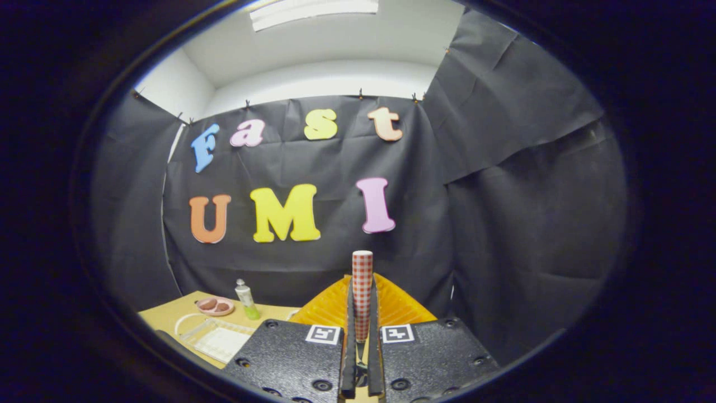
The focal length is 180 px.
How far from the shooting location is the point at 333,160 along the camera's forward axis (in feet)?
3.082

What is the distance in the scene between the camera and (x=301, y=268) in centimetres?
79.8

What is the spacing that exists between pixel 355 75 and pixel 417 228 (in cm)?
140.7

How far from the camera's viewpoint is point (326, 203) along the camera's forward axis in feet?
2.910

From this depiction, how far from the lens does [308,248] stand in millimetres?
827

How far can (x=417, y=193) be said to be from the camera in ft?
3.161

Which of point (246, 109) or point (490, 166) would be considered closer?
point (490, 166)

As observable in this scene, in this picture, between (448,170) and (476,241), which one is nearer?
(476,241)

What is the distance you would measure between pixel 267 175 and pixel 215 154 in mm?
469

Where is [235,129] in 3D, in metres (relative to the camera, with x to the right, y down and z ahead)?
(-0.837, -0.580, 0.849)

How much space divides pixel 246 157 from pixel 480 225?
126.3 centimetres

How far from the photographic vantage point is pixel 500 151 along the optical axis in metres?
0.492

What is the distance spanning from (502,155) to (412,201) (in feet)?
1.840

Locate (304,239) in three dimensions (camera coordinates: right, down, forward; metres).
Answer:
(-0.287, 0.183, 0.832)

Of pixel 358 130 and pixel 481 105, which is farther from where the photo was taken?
pixel 358 130

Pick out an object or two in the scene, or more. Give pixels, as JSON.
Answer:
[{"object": "clear tray", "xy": [218, 338]}, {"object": "small pink dish", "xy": [215, 305]}, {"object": "spoon", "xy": [362, 280]}, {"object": "orange ribbed dish", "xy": [394, 305]}, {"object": "wooden table", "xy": [168, 316]}]

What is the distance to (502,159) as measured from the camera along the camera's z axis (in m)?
0.495

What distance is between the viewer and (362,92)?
3.454 feet
